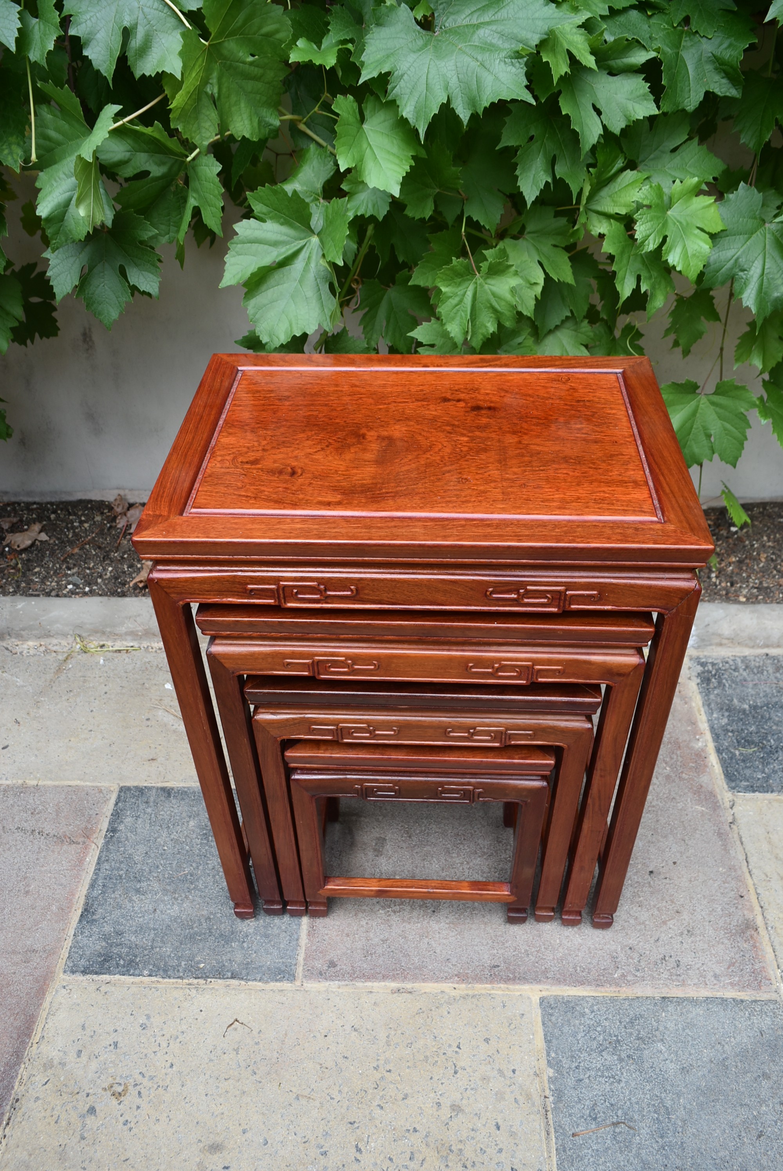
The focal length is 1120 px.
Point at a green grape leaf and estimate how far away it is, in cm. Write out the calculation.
Position in the image: (280, 268)
Edges: (266, 188), (293, 335)
Size in pixels = √((293 − 266)² + (335 − 188)²) = 149 px
Physical size ≈ 17.7 cm
Depth = focal length × physical size ÷ size in pixels = 1120 × 17.7 ÷ 149 = 133.0 cm
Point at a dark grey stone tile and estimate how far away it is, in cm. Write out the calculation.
Position in the image: (171, 901)
Edges: (105, 837), (272, 980)
Size in pixels = √((272 − 105)² + (980 − 837)²) = 220 px
Physical size ≈ 26.7 cm
Depth = focal length × physical size ÷ size in pixels = 1120 × 26.7 ÷ 220 = 135.9 cm
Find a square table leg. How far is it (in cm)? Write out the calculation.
Position in the image: (205, 745)
Edges: (151, 579), (248, 918)
Size in pixels = √((248 − 151)² + (918 − 579)²) = 353 px
Physical size ≈ 36.7 cm
Depth = focal length × physical size ÷ size in pixels = 1120 × 36.7 ÷ 353 = 116.4 cm
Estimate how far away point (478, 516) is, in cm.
102.4
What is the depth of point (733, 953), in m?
1.304
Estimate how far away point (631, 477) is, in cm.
107.0
